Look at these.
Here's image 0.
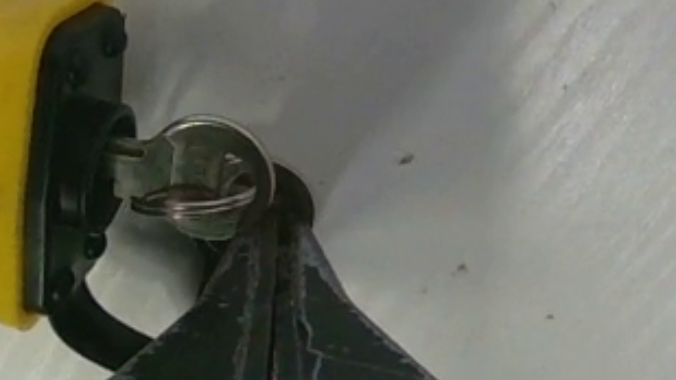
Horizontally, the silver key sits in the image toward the left.
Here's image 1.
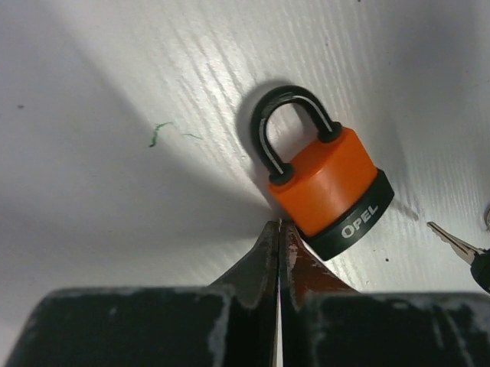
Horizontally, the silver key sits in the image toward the right.
